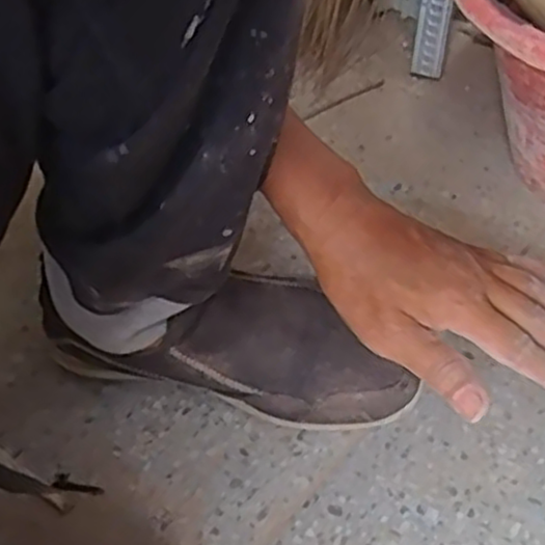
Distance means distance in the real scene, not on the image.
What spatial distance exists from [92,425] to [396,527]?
0.219 m

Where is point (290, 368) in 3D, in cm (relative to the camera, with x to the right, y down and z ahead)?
(1.3, 6.0, 44.9)

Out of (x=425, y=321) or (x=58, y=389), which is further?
(x=58, y=389)

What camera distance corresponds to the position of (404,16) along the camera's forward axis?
79.4 centimetres

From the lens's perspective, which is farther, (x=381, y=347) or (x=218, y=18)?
(x=381, y=347)

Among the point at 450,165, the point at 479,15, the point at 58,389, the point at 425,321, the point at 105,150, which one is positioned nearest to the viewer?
the point at 105,150

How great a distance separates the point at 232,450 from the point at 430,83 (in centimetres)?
41.0

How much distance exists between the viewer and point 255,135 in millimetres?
323

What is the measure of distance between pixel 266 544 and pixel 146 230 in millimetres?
207

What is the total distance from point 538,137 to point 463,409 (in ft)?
0.756

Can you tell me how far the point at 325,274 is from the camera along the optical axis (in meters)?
0.396

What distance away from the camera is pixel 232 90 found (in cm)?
29.4

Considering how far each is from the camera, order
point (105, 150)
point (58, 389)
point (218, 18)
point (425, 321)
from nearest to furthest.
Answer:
point (218, 18), point (105, 150), point (425, 321), point (58, 389)

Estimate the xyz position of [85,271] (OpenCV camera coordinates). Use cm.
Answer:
(-9.5, -0.1, 39.5)

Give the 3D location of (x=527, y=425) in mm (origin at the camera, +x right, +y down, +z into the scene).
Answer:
(167, 100, 446)

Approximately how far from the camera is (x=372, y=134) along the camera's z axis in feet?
2.184

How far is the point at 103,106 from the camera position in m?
0.273

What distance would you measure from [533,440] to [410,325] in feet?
0.441

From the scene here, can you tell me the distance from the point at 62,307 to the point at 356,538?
22.7cm

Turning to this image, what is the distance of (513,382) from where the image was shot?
1.531 feet

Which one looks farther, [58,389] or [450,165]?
[450,165]

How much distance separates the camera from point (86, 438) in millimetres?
505

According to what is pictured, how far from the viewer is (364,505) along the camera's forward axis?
1.425 feet
